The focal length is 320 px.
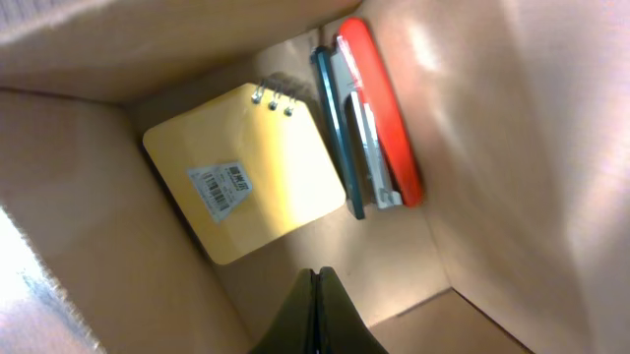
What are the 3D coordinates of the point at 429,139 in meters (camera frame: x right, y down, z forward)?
(0.057, -0.018, 0.153)

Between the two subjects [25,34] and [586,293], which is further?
[586,293]

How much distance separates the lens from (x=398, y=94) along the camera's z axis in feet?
0.54

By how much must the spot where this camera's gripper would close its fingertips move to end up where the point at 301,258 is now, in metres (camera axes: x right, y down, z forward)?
(-0.006, 0.014, 0.095)

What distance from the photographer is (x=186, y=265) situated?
0.500 feet

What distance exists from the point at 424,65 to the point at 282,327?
0.382ft

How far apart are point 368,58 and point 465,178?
72 mm

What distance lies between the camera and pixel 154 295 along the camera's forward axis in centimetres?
11.6

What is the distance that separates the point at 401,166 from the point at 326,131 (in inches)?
1.76

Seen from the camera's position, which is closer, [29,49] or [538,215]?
[29,49]

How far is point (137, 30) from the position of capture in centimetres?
8.8

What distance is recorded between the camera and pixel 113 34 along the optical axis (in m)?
0.09

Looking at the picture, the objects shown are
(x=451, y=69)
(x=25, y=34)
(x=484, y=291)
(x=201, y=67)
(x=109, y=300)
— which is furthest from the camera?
(x=484, y=291)

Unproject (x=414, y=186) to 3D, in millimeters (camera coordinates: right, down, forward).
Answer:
(56, 6, 175)

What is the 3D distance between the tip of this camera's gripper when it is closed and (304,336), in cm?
3.8

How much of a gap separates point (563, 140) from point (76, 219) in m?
0.15

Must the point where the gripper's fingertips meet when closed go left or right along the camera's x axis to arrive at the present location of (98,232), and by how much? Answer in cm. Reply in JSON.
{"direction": "left", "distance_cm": 6.8}

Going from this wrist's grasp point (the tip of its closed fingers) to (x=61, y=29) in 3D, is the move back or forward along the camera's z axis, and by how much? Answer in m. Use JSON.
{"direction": "back", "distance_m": 0.022}

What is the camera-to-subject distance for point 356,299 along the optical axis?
0.20m

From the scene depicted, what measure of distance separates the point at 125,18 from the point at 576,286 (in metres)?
0.16

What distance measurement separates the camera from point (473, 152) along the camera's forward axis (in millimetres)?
126

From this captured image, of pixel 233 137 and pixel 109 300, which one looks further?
pixel 233 137

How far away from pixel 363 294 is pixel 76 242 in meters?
0.16

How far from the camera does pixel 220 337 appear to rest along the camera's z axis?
151 millimetres

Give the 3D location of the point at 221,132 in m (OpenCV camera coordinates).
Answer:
(-0.045, -0.021, 0.158)

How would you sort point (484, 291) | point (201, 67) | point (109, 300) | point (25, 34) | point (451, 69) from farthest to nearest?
1. point (484, 291)
2. point (201, 67)
3. point (451, 69)
4. point (109, 300)
5. point (25, 34)

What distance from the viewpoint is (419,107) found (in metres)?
0.15
